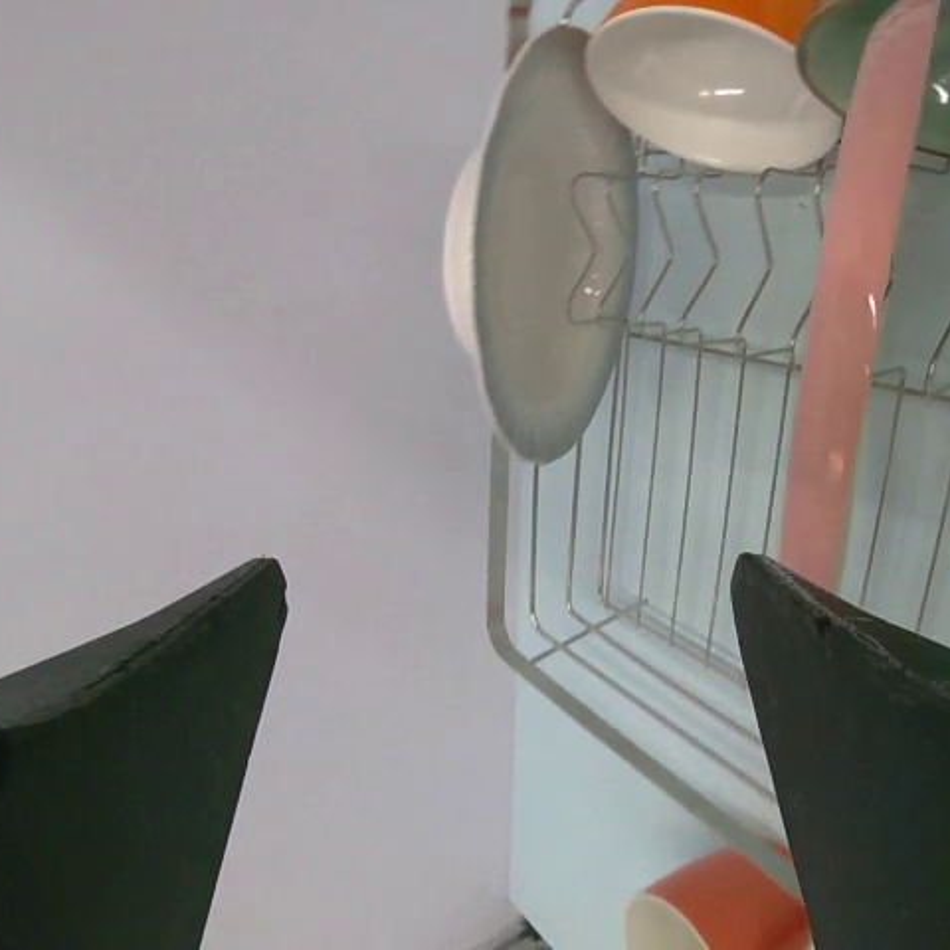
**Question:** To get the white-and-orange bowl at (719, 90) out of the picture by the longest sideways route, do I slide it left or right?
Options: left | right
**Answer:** left

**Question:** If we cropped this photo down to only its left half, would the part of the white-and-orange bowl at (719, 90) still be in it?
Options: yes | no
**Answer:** no

